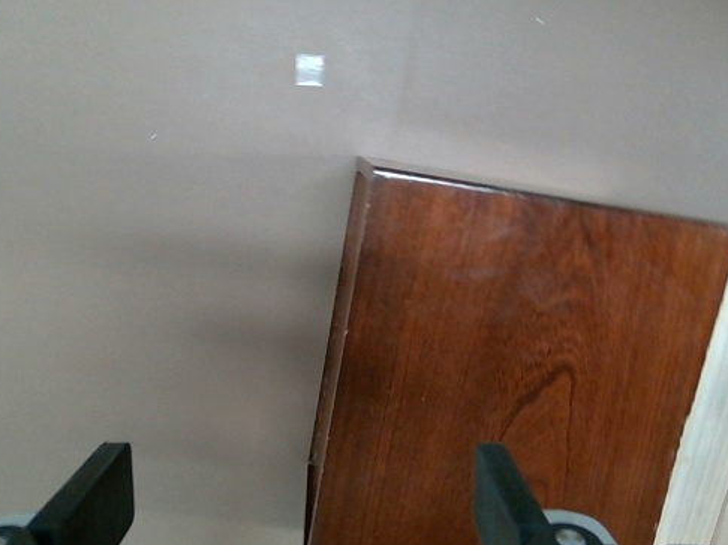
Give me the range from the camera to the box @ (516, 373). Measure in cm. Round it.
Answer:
41 cm
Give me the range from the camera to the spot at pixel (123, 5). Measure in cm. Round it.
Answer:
53 cm
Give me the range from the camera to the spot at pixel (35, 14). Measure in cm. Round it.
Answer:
52 cm
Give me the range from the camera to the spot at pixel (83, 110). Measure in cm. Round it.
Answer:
55 cm
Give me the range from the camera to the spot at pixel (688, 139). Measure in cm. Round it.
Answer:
60 cm
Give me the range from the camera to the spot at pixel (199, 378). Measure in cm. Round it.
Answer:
62 cm
